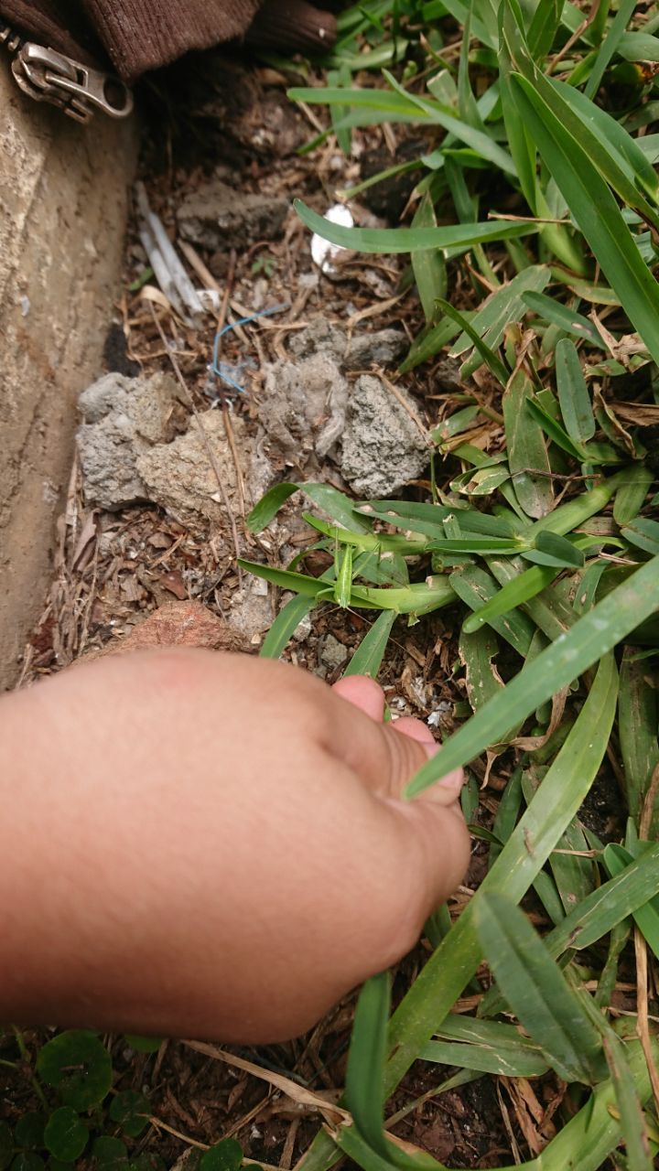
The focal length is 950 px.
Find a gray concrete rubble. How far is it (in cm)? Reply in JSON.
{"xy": [318, 390], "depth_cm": 25.9}
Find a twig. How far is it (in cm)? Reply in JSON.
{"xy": [204, 439], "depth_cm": 26.3}
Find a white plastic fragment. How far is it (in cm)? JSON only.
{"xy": [166, 258], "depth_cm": 29.2}
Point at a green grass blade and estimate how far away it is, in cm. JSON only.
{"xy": [505, 874], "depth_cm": 20.9}
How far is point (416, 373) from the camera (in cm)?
26.1
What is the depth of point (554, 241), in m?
0.243
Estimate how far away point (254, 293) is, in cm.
28.6
